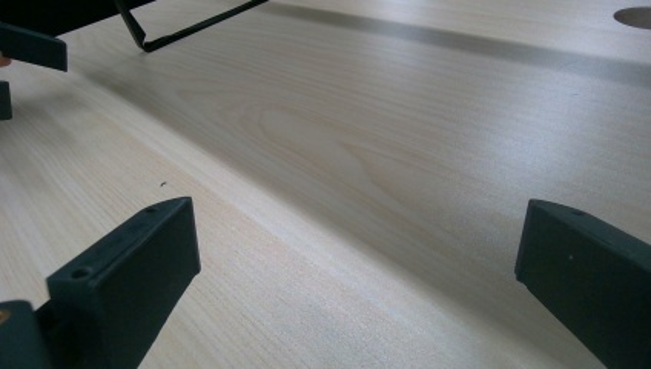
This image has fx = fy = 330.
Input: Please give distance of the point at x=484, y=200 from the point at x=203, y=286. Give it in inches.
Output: About 4.9 in.
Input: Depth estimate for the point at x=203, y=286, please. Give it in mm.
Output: About 135 mm.
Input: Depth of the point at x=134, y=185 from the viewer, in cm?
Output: About 18.5 cm.
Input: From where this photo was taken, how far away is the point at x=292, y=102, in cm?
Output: About 22.4 cm.
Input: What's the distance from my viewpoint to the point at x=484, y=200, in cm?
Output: About 14.7 cm.
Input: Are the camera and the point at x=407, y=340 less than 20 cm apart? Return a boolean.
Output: True
